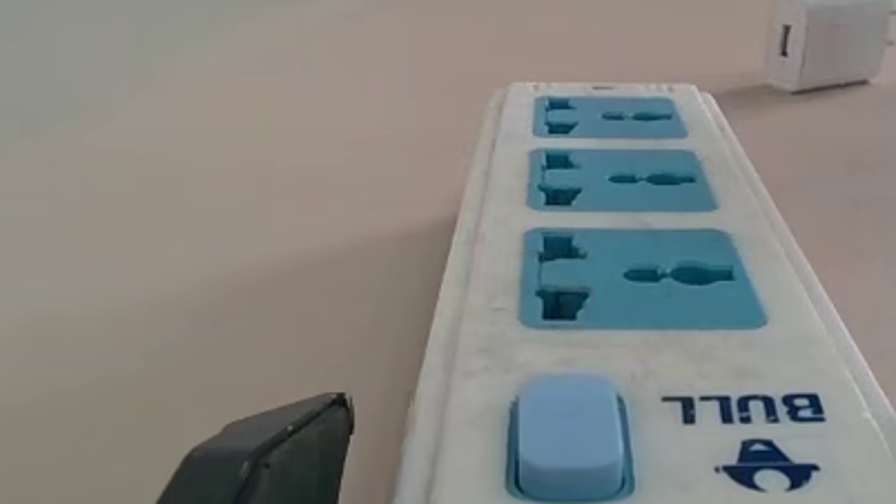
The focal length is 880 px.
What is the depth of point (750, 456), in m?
0.093
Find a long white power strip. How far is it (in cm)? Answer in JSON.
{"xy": [672, 467], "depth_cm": 9.2}
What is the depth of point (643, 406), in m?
0.101
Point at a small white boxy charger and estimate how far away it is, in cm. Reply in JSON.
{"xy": [832, 32], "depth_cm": 33.0}
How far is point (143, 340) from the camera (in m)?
0.182
